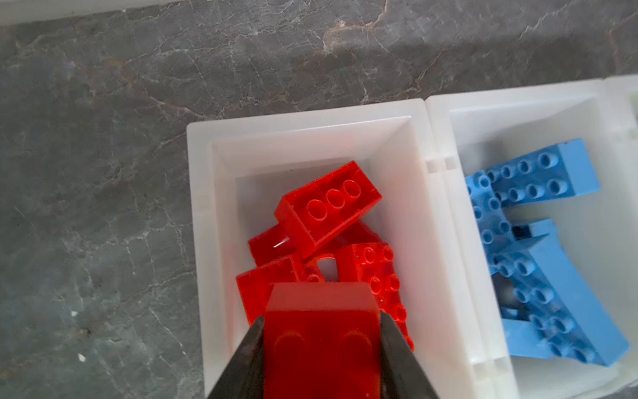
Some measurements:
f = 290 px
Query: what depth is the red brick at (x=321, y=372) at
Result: 7.9 cm
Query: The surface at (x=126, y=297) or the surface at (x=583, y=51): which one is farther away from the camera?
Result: The surface at (x=583, y=51)
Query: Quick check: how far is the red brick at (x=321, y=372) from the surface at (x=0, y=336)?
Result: 21.4 cm
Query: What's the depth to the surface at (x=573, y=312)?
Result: 16.3 cm
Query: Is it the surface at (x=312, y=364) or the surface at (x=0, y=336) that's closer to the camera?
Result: The surface at (x=312, y=364)
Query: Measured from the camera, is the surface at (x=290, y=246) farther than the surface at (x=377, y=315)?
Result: Yes
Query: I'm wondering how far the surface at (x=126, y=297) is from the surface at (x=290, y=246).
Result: 10.9 cm
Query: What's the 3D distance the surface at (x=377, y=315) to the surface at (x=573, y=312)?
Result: 15.2 cm
